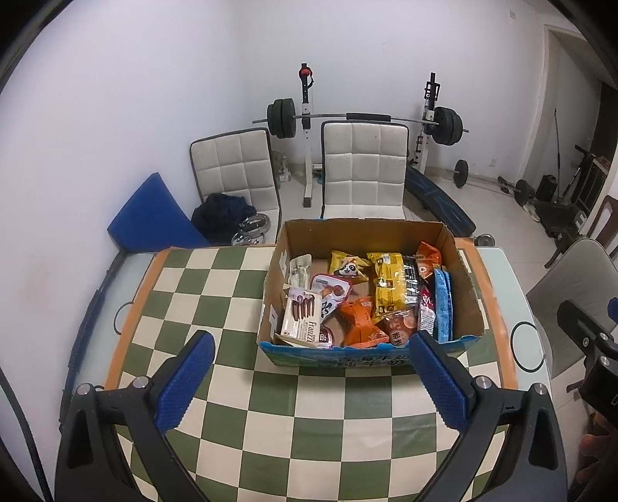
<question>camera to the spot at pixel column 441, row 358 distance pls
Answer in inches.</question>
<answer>3.2 inches.</answer>
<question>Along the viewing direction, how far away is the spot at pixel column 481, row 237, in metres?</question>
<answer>1.417 metres.</answer>
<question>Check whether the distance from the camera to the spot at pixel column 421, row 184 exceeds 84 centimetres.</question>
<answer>Yes.</answer>
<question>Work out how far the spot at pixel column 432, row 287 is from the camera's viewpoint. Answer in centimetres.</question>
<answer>40.5 centimetres.</answer>
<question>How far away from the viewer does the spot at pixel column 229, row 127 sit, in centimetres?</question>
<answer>133.4 centimetres.</answer>
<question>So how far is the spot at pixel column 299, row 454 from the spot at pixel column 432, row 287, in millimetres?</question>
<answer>375 millimetres.</answer>
